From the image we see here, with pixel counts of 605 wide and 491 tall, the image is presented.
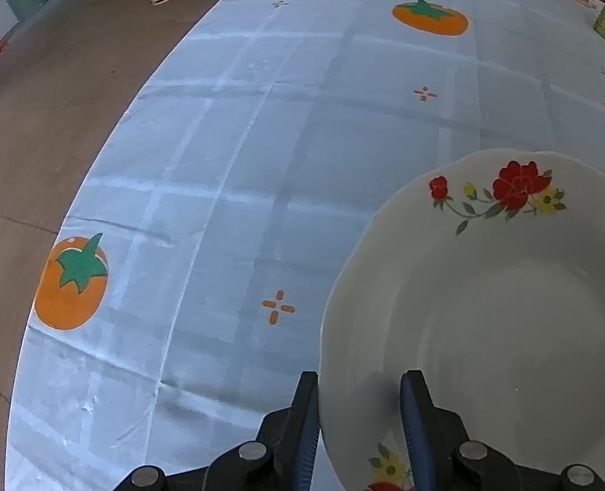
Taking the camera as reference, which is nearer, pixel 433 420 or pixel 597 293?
pixel 433 420

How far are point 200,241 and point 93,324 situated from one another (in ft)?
0.34

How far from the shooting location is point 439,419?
8.2 centimetres

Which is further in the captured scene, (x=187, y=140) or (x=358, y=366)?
(x=187, y=140)

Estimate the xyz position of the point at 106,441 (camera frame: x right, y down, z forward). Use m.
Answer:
(-0.141, 0.126, 0.195)

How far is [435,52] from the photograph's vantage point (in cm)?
31.5

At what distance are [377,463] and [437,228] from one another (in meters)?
0.09

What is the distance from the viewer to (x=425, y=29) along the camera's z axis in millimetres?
337

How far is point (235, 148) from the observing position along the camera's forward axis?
0.28 metres

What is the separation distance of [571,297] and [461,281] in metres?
0.05

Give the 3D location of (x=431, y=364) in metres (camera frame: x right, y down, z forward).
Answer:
(0.049, 0.045, 0.126)

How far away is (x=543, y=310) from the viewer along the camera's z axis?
0.12m

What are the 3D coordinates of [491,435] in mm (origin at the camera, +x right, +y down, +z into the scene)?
(73, 74, 112)

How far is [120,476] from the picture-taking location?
18.4cm

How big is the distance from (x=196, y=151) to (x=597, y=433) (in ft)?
1.06

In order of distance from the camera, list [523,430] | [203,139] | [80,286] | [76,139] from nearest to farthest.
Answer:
[523,430]
[80,286]
[203,139]
[76,139]

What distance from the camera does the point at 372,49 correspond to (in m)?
0.32

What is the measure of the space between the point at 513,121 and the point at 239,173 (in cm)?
23.6

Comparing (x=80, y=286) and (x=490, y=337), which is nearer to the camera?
(x=490, y=337)

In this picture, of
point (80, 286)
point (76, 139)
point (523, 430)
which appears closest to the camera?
point (523, 430)

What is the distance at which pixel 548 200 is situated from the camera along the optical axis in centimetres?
12.5

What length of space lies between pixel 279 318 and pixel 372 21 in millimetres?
341

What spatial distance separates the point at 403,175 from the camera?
0.25 meters
